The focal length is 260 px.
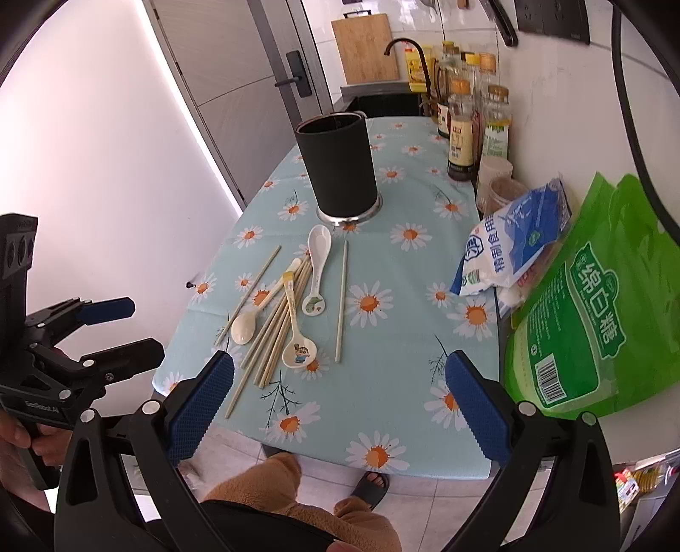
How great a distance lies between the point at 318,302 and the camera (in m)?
0.34

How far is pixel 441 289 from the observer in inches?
12.47

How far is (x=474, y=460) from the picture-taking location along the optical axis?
187 millimetres

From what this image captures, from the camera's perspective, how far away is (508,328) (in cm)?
26.3

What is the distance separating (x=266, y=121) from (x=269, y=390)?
152.6 centimetres

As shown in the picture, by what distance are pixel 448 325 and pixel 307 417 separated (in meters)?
0.19

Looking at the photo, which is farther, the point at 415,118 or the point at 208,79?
the point at 208,79

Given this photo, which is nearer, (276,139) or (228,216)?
(276,139)

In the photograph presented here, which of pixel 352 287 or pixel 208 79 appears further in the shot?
pixel 208 79

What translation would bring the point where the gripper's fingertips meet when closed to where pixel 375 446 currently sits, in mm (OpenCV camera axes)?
(37, 130, 96)

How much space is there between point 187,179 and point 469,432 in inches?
73.69

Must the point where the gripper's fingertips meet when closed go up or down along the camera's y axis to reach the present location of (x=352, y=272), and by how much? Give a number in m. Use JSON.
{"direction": "up", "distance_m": 0.050}

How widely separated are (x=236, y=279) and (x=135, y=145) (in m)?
1.39

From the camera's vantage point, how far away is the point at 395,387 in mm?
259

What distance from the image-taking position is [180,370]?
12.84 inches

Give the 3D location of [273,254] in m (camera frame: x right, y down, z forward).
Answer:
(-0.105, -0.046, 0.423)

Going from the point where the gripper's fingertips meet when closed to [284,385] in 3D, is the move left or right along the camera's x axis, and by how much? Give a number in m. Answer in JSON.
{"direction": "left", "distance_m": 0.064}

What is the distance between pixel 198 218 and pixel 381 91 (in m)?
1.41

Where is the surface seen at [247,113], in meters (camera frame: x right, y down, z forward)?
(-0.540, -1.015, 1.264)

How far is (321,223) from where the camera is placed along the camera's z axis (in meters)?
0.45

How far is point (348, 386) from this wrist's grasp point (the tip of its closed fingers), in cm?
16.3

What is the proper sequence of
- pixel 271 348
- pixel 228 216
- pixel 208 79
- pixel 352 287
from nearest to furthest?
pixel 271 348
pixel 352 287
pixel 208 79
pixel 228 216

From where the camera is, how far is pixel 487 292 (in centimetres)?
29.7

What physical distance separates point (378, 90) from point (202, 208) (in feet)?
4.49

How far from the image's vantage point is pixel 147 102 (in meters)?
0.96

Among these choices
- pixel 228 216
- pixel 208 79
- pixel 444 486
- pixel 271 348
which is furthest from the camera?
pixel 228 216

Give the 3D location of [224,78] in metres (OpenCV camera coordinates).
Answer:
(-0.655, -1.180, 1.064)
